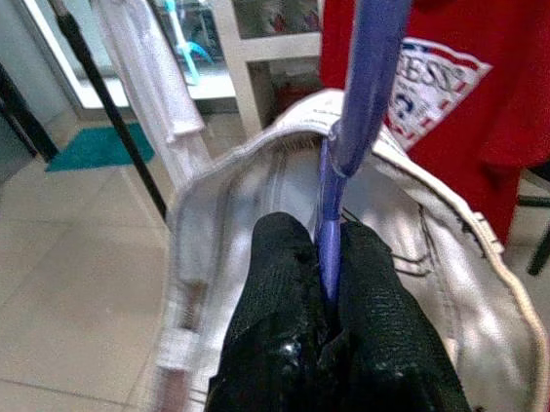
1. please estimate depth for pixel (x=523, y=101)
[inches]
About 17.7 in.
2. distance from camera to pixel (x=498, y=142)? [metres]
Roughly 0.497 m from the viewpoint.
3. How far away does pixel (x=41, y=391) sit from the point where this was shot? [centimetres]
It's 96.5 cm away.
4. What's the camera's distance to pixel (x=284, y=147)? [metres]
Maybe 0.114 m.
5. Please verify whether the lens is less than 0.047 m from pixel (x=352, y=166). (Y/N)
N.
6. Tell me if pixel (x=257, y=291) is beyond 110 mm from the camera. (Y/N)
N.
